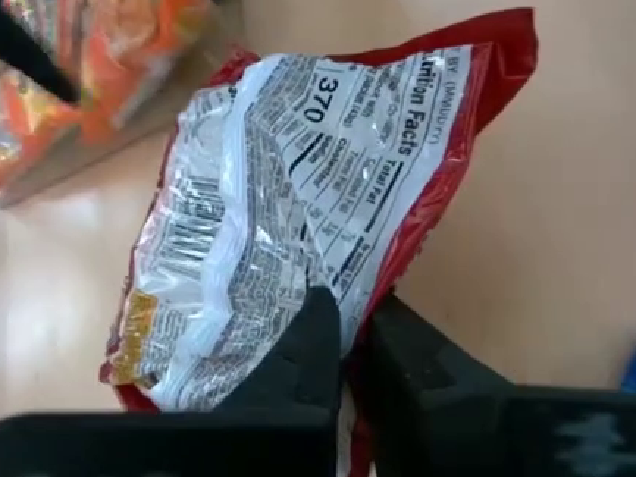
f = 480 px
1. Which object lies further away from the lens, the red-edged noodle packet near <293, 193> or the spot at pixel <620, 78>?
The spot at pixel <620, 78>
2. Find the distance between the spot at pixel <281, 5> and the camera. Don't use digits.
Twenty-five centimetres
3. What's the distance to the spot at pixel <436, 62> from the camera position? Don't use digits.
Eleven centimetres
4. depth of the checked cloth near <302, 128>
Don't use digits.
Not in this picture
